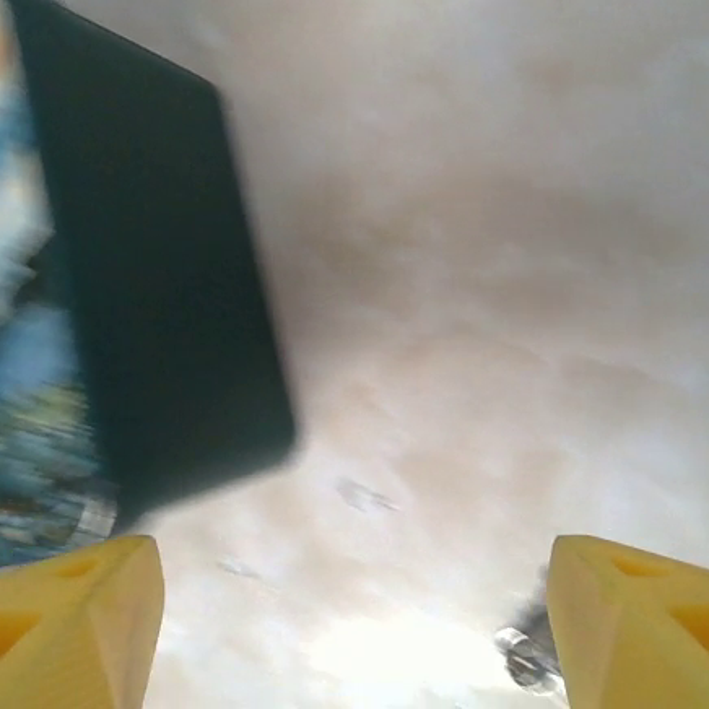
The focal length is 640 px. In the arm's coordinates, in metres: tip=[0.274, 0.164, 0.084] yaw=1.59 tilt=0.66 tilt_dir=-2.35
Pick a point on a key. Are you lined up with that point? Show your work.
Key: at (530, 654)
Where the gripper would land if lowered straight down: (498, 468)
Error right in the picture ≈ 0.007 m
Error up in the picture ≈ -0.045 m
Picture right, in the arm's axes = (cos(yaw), sin(yaw)) = (cos(1.59), sin(1.59)) = (-0.019, 1.000)
Picture up, in the arm's axes = (-sin(yaw), cos(yaw)) = (-1.000, -0.019)
Move = error right × picture right + error up × picture up = 0.007 × (-0.019, 1.000) + (-0.045) × (-1.000, -0.019) = (0.045, 0.008) m
Target = tip + move = (0.274, 0.164) + (0.045, 0.008) = (0.319, 0.172) m
Length of the move = √(0.045² + 0.008²) = 0.046 m
Lined up (within 0.02 m)? 0.046 ≥ 0.02, so no
